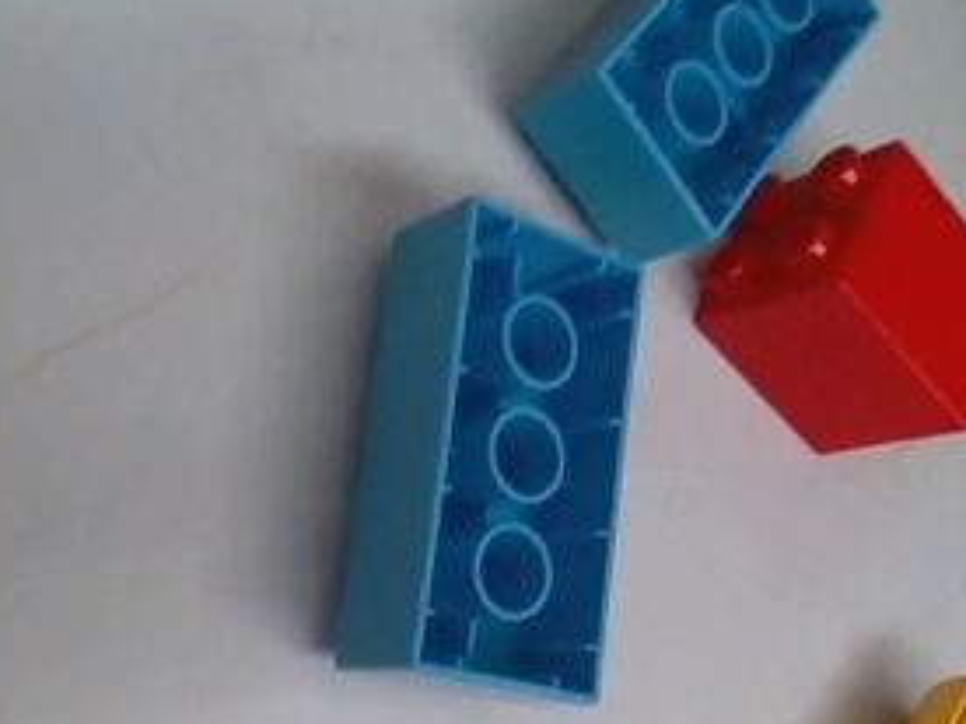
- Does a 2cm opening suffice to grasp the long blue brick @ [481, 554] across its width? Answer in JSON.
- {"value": false}
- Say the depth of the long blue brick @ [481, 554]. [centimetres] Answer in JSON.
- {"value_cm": 18.7}
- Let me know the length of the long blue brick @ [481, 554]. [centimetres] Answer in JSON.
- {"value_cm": 6.3}
